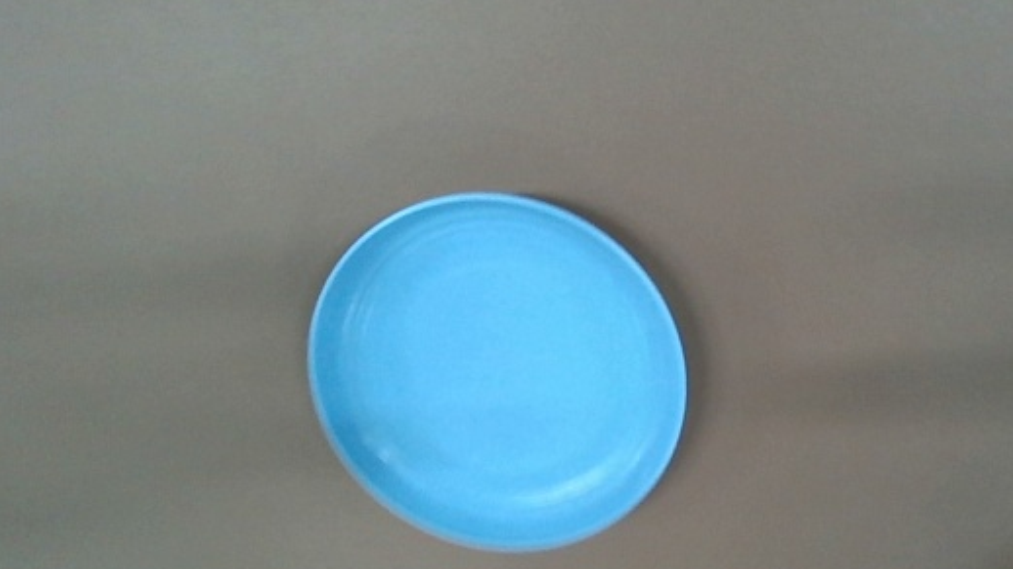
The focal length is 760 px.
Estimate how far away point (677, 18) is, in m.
0.346
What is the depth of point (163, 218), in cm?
40.2
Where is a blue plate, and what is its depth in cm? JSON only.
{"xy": [497, 368], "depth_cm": 40.9}
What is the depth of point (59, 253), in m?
0.415
